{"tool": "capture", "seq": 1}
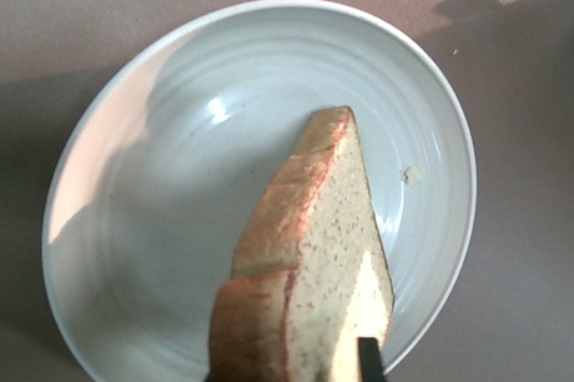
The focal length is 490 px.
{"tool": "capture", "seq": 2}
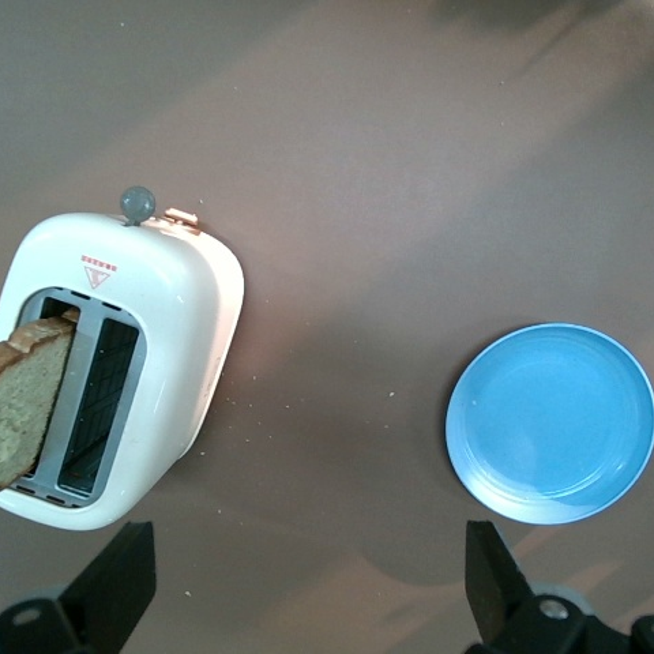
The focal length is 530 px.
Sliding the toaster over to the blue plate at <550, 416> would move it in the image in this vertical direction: down.
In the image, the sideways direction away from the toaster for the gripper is right.
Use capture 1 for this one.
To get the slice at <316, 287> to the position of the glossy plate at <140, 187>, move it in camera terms 2.9 inches left, 1.0 inches up and 2.5 inches forward.
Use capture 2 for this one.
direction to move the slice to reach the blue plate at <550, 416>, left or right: right
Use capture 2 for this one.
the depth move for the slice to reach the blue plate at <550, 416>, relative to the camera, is farther
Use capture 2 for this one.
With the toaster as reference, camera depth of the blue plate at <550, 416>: farther.
